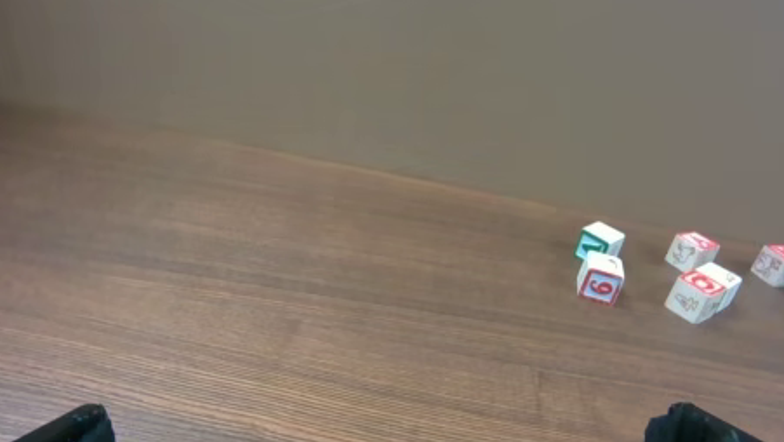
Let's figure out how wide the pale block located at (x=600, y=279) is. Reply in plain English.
Roughly 3.6 cm.
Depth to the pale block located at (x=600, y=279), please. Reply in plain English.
46.4 cm from the camera.
